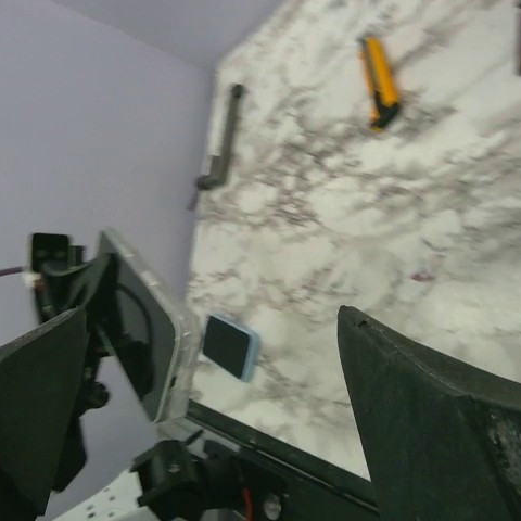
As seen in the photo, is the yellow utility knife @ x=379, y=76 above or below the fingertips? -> above
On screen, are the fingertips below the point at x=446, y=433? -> no
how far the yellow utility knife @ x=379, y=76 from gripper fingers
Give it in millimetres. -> 424
